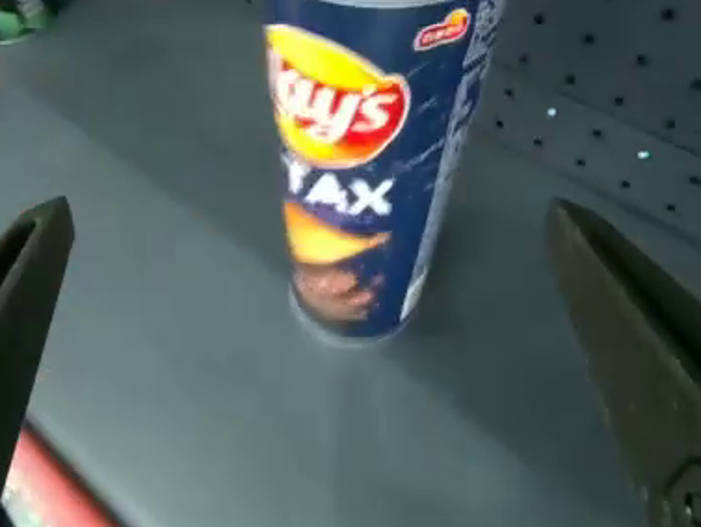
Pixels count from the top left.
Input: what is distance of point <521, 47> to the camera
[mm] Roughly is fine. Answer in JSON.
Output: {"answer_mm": 334}
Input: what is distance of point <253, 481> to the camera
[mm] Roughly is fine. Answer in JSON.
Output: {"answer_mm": 273}
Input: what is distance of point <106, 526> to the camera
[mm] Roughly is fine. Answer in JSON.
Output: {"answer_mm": 259}
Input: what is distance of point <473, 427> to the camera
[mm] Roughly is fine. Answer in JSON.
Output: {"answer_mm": 292}
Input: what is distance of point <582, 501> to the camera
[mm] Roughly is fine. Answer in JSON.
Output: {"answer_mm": 280}
